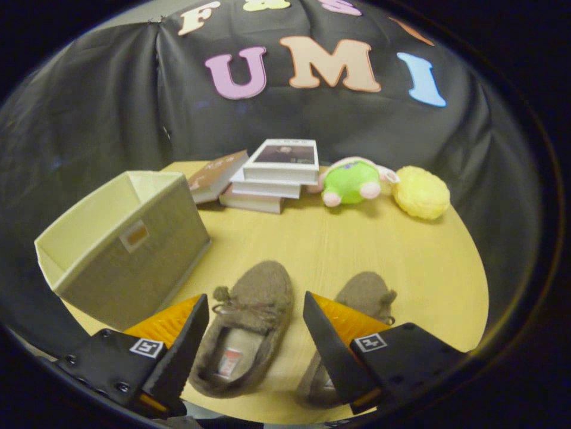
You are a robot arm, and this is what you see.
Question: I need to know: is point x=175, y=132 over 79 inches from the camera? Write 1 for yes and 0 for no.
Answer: 0

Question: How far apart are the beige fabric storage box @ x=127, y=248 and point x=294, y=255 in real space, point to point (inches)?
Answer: 10.6 inches

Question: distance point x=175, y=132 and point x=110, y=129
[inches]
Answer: 15.3 inches

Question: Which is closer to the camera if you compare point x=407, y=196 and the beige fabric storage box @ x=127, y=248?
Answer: the beige fabric storage box @ x=127, y=248

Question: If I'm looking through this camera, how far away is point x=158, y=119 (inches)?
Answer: 31.3 inches

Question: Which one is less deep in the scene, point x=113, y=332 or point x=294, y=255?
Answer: point x=113, y=332

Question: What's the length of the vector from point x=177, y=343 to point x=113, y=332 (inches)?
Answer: 1.4 inches

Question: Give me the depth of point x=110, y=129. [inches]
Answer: 22.1 inches

